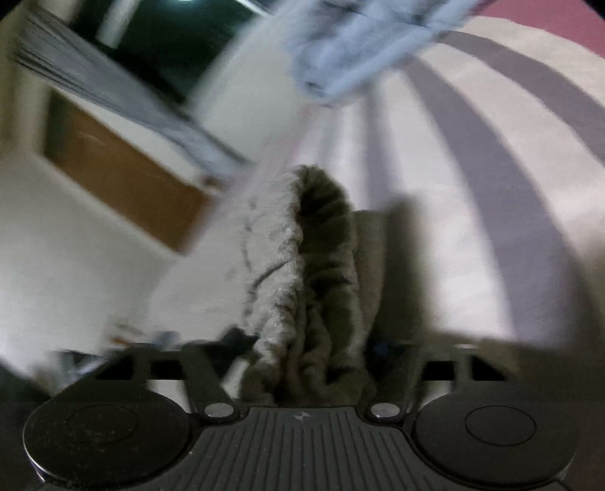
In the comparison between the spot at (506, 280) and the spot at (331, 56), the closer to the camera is the spot at (506, 280).
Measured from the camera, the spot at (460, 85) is 26.5 cm away.
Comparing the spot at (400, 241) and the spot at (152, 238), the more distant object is the spot at (152, 238).
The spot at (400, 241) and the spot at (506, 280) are 10.2 cm apart.
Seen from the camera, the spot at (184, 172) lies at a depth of 174.9 cm.
